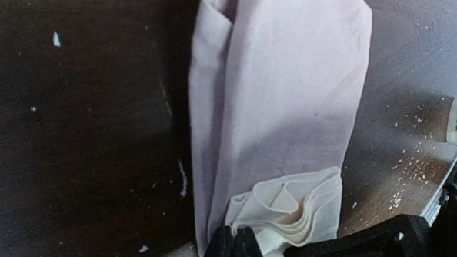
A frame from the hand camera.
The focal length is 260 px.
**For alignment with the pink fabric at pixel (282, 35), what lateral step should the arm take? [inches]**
Right by 0.7 inches

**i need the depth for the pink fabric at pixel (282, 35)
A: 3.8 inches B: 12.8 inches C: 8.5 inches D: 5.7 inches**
A

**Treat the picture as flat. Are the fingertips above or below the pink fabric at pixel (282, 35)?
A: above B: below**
B

